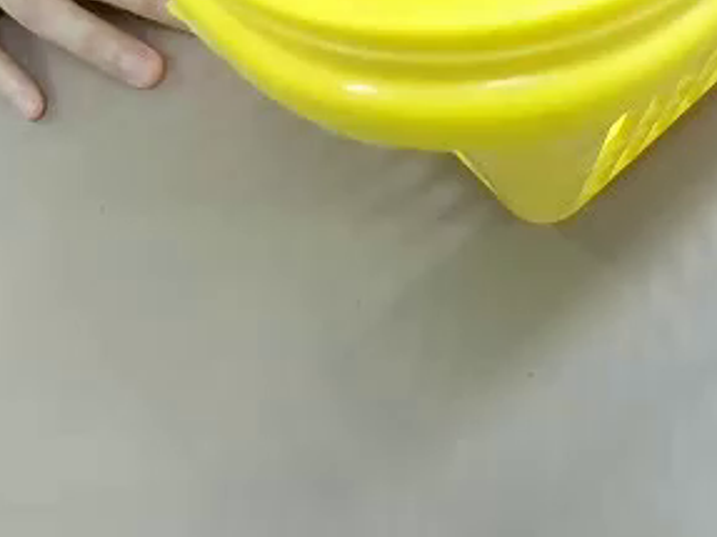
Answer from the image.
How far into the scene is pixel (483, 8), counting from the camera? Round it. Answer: about 4 inches
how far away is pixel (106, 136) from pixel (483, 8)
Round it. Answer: about 8 inches
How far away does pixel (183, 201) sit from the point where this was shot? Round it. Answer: about 11 inches
